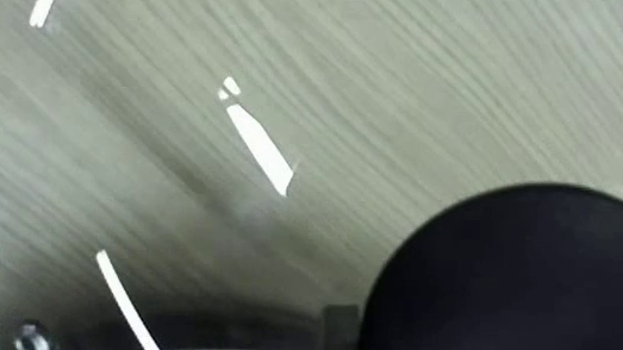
Distance of the matte black knob seen at x=535, y=308 from the lens (m)?
Answer:
0.140 metres.
Any idea how far the matte black knob seen at x=535, y=308 is from the spot at x=600, y=4 (m)?
Answer:
0.216 metres.
closer to camera: the spot at x=301, y=47 or the spot at x=424, y=260?
Answer:
The spot at x=424, y=260.
Can you measure the spot at x=465, y=176 to the spot at x=184, y=50 (m)?
Answer:
0.119 metres.
Is distance camera to the spot at x=433, y=197 smaller than 0.2 metres? Write 1 for yes and 0 for no.
Answer:
0
How far does the spot at x=184, y=50 lie from the point of view of this shot (m)?
Answer:
0.312 metres.
What's the z-distance of the spot at x=465, y=176 from the camera (m)?
Answer:
0.344 metres.
